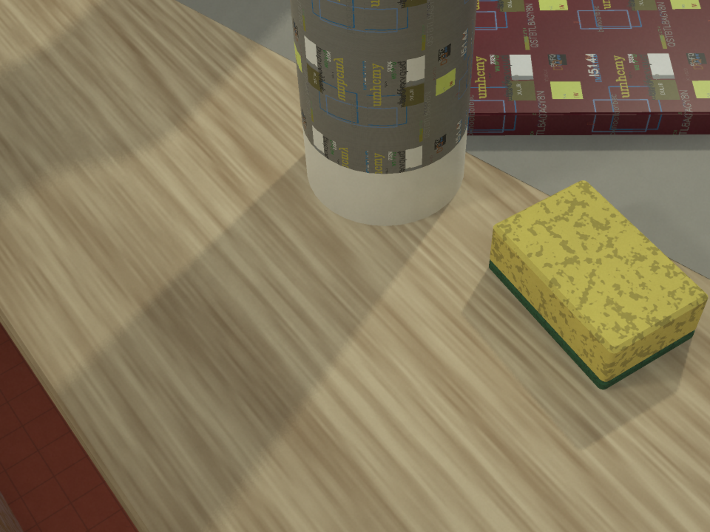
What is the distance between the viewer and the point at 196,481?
1.480ft

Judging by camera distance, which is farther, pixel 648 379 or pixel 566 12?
pixel 566 12

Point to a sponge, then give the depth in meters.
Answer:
(595, 283), 0.471 meters

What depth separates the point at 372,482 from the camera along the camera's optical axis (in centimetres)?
44.8

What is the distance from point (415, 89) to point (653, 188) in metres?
0.163

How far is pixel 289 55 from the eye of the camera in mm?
630

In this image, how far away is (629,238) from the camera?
19.19 inches

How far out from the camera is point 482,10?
24.64 inches

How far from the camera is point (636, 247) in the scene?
0.484 m

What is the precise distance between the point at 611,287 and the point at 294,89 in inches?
9.46

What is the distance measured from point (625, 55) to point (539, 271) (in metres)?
0.187

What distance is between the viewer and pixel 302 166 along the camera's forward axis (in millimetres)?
571

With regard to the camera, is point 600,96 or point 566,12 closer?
point 600,96

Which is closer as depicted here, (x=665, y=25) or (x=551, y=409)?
(x=551, y=409)

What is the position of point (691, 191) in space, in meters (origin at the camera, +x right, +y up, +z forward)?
(0.182, 0.041, 0.550)

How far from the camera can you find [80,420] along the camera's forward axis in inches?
18.61

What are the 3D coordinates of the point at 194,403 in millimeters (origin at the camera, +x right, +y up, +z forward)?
(-75, -65, 476)

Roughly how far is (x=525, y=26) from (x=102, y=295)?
29.8cm
